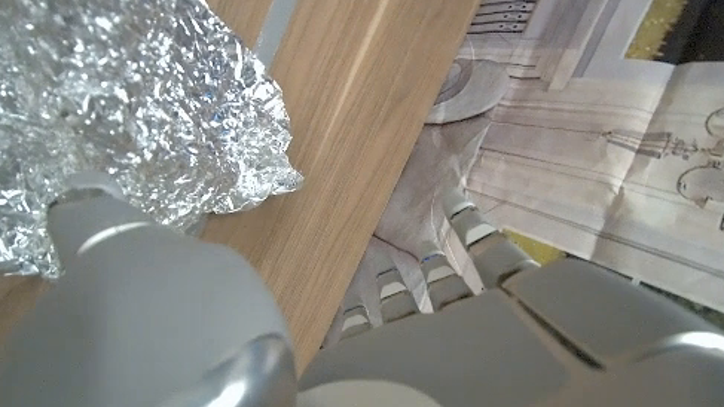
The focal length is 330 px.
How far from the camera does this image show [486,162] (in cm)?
41.9

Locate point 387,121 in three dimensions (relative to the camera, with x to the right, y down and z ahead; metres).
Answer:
(0.033, -0.095, 0.434)

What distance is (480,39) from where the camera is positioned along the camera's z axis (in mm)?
498

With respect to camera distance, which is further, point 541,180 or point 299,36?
point 541,180

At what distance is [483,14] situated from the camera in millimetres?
509

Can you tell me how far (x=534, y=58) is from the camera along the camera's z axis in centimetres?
43.2

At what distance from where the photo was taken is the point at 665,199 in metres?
0.292

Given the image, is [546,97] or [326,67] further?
[546,97]

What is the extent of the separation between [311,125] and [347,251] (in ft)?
0.611

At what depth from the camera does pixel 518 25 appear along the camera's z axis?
46.5 cm

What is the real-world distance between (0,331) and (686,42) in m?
0.596

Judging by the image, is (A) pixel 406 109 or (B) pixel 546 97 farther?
(A) pixel 406 109

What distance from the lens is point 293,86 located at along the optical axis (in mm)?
306

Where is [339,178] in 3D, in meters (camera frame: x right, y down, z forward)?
(-0.027, -0.025, 0.400)

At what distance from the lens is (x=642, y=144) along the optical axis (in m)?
0.318

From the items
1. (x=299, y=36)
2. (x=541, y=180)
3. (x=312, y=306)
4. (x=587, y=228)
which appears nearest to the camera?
(x=299, y=36)

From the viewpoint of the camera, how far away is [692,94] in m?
0.311

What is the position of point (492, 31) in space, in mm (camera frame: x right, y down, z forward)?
(185, -220, 488)

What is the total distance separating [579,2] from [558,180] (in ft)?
0.719

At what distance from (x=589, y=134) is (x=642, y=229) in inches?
4.13

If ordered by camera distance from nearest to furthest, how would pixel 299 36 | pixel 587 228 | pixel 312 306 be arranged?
pixel 299 36 → pixel 587 228 → pixel 312 306

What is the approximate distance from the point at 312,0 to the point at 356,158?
16.1 centimetres

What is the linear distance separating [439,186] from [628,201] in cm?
20.3
